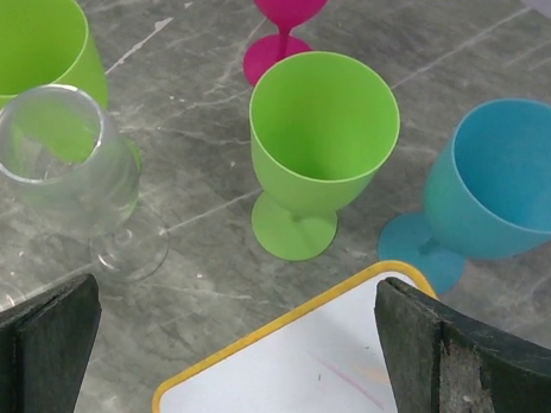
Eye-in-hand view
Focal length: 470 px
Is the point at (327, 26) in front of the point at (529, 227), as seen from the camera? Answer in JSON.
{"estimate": false}
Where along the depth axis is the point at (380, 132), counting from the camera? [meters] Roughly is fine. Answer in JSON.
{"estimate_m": 0.28}
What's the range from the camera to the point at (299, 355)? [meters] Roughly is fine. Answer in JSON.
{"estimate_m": 0.27}
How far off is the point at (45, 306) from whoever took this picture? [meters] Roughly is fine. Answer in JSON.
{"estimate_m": 0.11}
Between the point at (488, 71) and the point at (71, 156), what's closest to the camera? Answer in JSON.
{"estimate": "point at (71, 156)"}
